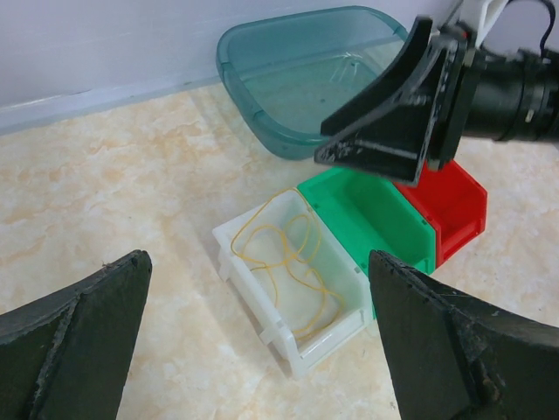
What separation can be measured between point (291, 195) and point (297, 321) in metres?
0.15

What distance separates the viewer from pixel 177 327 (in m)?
0.43

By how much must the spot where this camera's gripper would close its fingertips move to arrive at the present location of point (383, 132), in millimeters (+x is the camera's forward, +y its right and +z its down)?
(129, 84, -75)

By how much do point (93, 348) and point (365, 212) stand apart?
1.626 ft

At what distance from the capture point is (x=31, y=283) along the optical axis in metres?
0.41

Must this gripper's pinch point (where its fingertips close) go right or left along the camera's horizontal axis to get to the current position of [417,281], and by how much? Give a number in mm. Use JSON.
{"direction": "right", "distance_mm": 47}

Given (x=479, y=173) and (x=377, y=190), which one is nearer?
(x=377, y=190)

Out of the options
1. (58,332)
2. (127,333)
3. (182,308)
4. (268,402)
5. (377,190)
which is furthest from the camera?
(377,190)

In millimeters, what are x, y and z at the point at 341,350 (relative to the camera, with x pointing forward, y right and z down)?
(461, 75, 170)

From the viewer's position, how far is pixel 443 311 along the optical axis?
8.9 cm

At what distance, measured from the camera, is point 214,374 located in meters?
0.41

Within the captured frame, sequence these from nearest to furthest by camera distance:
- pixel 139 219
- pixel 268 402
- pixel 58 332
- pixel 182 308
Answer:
pixel 58 332, pixel 268 402, pixel 182 308, pixel 139 219

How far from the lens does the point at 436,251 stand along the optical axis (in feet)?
1.64

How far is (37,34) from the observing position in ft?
1.49

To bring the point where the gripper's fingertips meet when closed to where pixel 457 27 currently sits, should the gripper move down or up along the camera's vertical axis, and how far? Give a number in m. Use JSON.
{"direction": "up", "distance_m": 0.141}

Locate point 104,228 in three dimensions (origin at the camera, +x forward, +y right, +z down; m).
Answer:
(0.465, -0.222, 0.024)

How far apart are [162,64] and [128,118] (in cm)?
10.9

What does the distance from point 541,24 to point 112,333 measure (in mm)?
966

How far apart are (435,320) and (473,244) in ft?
1.84

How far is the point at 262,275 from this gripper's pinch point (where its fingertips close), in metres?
0.34

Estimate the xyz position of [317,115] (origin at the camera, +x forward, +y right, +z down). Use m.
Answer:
(0.650, 0.064, -0.162)

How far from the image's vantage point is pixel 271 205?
1.469 feet

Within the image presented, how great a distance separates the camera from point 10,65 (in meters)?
0.47

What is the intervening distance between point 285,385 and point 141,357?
0.16 metres

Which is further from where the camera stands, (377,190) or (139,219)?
(377,190)

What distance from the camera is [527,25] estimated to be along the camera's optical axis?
794 mm

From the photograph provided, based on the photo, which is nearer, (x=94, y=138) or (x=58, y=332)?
(x=58, y=332)
